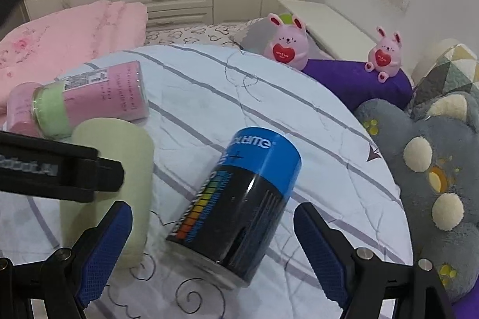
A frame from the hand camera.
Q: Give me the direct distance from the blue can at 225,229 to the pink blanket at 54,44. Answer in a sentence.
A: The blue can at 225,229 and the pink blanket at 54,44 are 1.068 m apart.
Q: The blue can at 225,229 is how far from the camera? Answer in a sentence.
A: The depth of the blue can at 225,229 is 0.133 m.
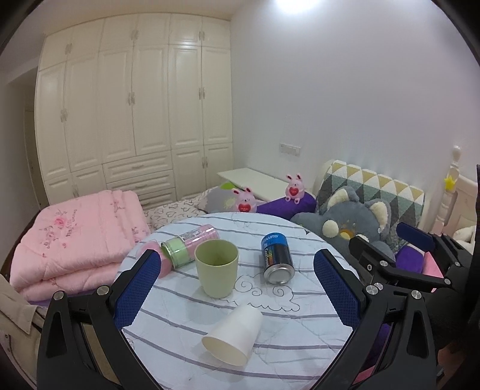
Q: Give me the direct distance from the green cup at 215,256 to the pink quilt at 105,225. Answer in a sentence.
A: The green cup at 215,256 and the pink quilt at 105,225 are 0.853 m apart.
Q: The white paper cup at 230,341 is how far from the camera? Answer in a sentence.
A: The depth of the white paper cup at 230,341 is 0.179 m.
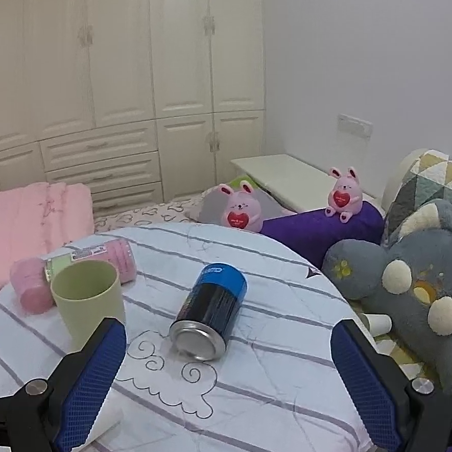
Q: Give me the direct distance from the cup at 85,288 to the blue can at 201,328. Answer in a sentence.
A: The cup at 85,288 and the blue can at 201,328 are 0.150 m apart.
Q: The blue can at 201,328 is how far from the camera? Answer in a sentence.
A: The depth of the blue can at 201,328 is 0.311 m.
